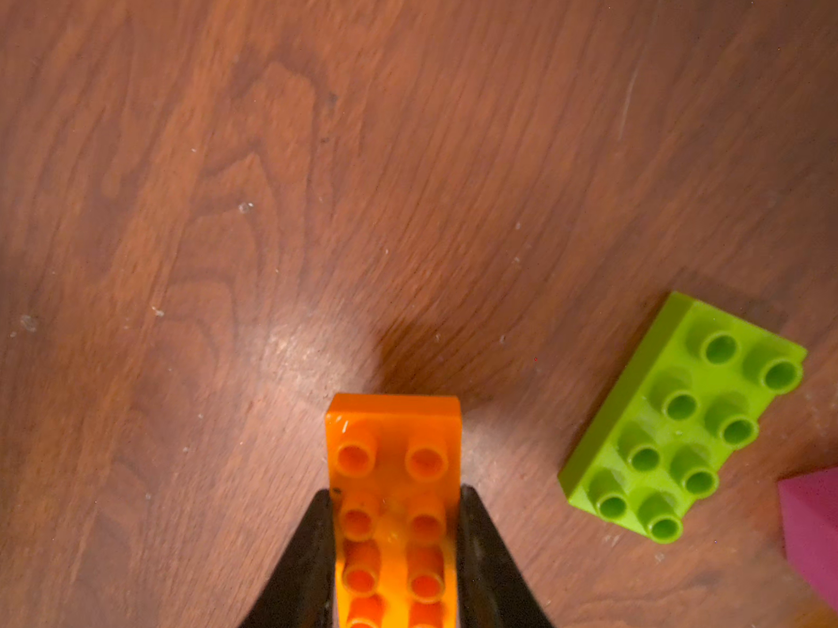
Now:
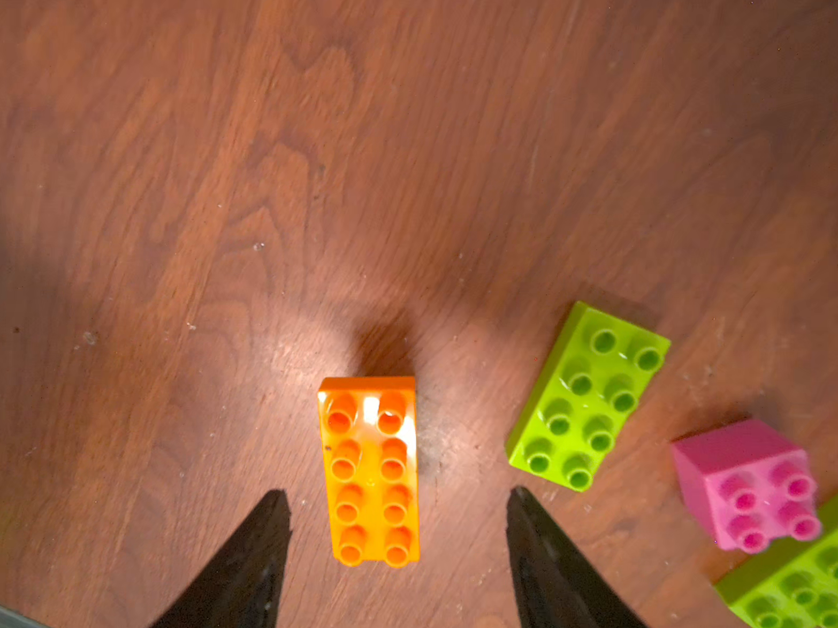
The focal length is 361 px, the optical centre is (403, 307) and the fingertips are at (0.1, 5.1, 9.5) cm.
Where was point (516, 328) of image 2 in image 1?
[586, 326]
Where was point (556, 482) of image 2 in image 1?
[629, 528]
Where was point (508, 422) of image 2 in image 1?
[565, 447]
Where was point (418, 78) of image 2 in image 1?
out of view
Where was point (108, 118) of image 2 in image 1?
[42, 23]
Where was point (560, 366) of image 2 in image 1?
[648, 379]
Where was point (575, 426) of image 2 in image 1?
[664, 459]
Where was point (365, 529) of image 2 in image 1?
[384, 601]
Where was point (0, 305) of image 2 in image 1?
out of view
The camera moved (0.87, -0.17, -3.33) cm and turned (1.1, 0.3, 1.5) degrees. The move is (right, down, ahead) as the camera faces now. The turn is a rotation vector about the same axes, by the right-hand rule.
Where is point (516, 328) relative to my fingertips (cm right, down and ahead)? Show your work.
In image 1: (586, 326)
Lens distortion: small
With the camera's turn undone = (586, 326) rotated by (-1.1, -0.3, -1.5) degrees = (584, 328)
Shift in x = 584 - 516 = 68 px
Pixels from centre = 584 - 403 = 181 px
Depth = (focal length · move right - pixels from centre · move ahead) / shift = (361 · 0.87 - 181 · (-3.33)) / 68 = (314.07 - (-602.73)) / 68 = 916.8 / 68 = 13.5 cm
Right of the camera = (x - centre x) · depth / focal length = (516 - 403) · 13.5 / 361 = 4.2 cm
Down from the camera = (y - centre y) · depth / focal length = (328 - 307) · 13.5 / 361 = 0.8 cm
Offset = (right, down, depth) - fingertips = (4.2, 0.8, 13.5) - (0.1, 5.1, 9.5) = (4.1, -4.3, 4.0) cm
Is that point where the fingertips would close? no
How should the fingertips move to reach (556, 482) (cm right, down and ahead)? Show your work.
In image 1: (629, 528)
Lens distortion: small
With the camera's turn undone = (629, 528) rotated by (-1.1, -0.3, -1.5) degrees = (635, 531)
Shift in x = 635 - 556 = 79 px
Pixels from centre = 635 - 403 = 232 px
Depth = (focal length · move right - pixels from centre · move ahead) / shift = (361 · 0.87 - 232 · (-3.33)) / 79 = (314.07 - (-772.56)) / 79 = 1086.63 / 79 = 13.8 cm
Right of the camera ≈ 5.9 cm
Down from the camera ≈ 6.3 cm
Offset = (right, down, depth) - fingertips = (5.9, 6.3, 13.8) - (0.1, 5.1, 9.5) = (5.8, 1.2, 4.3) cm
Is that point where the fingertips would close? no
